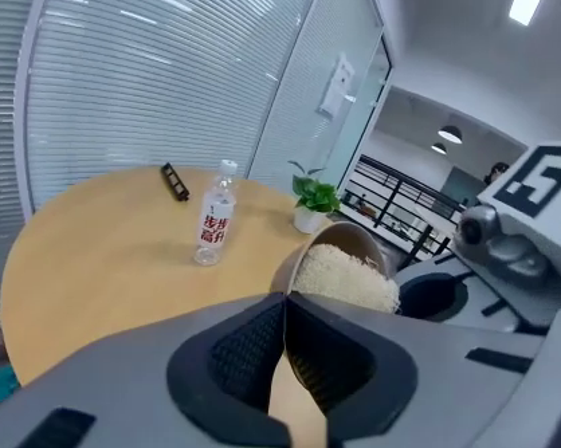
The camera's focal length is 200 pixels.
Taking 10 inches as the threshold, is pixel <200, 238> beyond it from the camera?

yep

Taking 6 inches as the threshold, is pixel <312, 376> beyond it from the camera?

nope

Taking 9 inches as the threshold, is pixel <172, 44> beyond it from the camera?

yep

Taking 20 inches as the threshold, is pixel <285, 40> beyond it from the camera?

yep

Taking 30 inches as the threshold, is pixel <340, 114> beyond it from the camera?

yep

